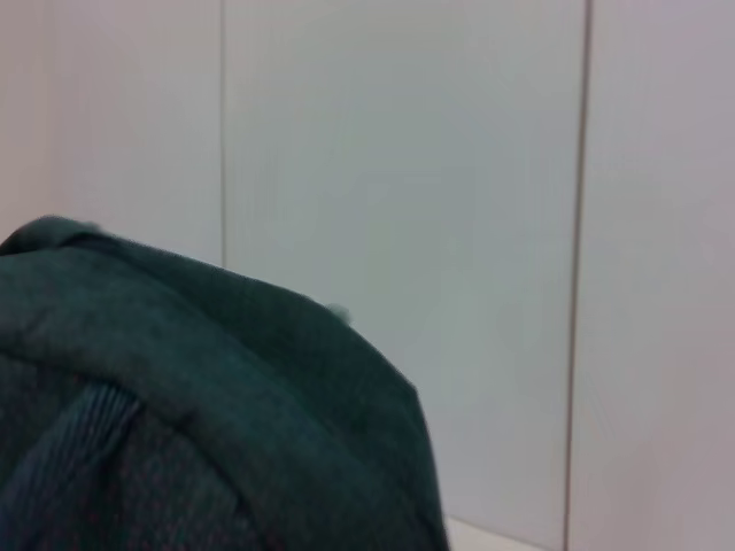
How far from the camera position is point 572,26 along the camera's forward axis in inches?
17.80

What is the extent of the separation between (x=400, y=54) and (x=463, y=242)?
157 millimetres

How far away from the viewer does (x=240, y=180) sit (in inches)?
26.32

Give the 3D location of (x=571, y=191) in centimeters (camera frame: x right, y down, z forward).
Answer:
(12.9, -5.7, 46.0)

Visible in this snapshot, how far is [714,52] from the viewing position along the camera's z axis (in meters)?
0.400

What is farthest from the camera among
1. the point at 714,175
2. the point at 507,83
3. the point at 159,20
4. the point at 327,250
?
the point at 159,20

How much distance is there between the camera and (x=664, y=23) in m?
0.416

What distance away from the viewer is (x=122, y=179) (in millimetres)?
796

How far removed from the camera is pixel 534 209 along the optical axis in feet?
1.564

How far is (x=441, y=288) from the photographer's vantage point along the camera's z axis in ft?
1.735

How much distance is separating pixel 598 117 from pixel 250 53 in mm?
346

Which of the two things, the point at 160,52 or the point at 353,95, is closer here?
the point at 353,95

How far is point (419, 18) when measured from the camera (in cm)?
52.8

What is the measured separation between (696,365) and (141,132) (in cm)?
60.6

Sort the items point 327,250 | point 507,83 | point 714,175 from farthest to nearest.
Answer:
1. point 327,250
2. point 507,83
3. point 714,175

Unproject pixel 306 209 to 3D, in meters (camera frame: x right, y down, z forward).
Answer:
(-0.061, -0.061, 0.615)

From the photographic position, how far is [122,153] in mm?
794

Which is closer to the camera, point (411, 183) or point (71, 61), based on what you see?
point (411, 183)

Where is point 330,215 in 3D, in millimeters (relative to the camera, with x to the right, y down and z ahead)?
(-39, -54, 597)

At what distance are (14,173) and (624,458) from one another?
0.872 m

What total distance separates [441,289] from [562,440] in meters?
0.138

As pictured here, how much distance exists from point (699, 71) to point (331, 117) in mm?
291

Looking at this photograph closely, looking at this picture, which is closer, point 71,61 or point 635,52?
point 635,52
